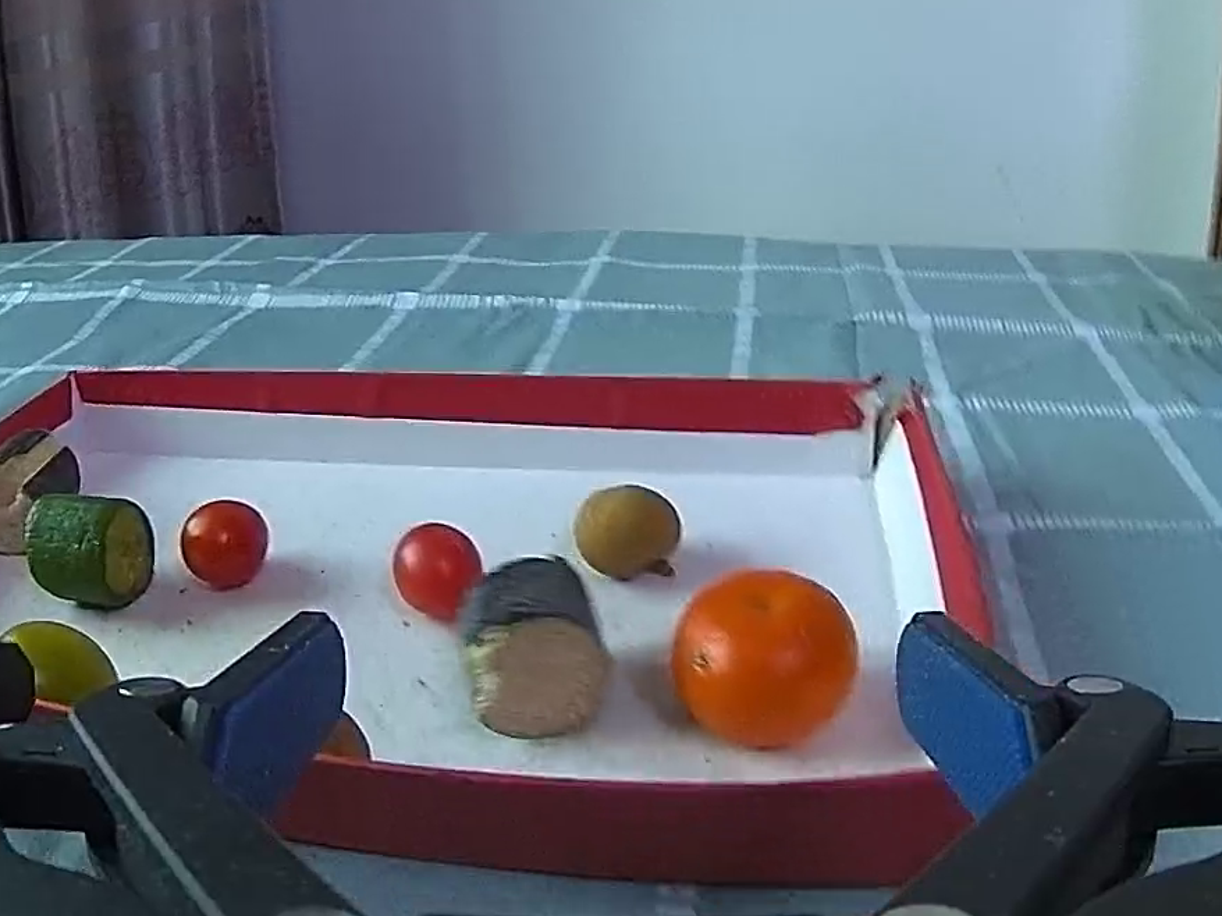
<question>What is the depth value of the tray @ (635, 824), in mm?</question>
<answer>185</answer>
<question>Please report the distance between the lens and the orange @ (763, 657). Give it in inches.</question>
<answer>9.0</answer>
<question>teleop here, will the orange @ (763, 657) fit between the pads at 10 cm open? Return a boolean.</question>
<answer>True</answer>
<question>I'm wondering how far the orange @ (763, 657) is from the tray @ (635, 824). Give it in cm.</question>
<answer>5.7</answer>
